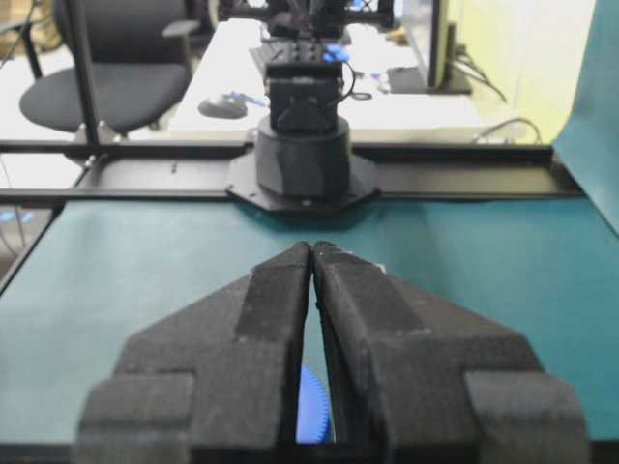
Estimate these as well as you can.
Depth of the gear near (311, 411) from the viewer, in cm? The gear near (311, 411) sits about 43.4 cm away.
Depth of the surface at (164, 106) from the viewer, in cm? The surface at (164, 106) sits about 206.0 cm away.
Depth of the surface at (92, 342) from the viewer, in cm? The surface at (92, 342) sits about 57.5 cm away.
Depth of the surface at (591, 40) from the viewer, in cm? The surface at (591, 40) sits about 78.7 cm away.
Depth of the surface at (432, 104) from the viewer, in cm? The surface at (432, 104) sits about 119.1 cm away.
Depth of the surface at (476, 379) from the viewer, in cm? The surface at (476, 379) sits about 8.1 cm away.
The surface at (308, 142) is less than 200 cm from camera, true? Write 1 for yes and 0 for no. 1
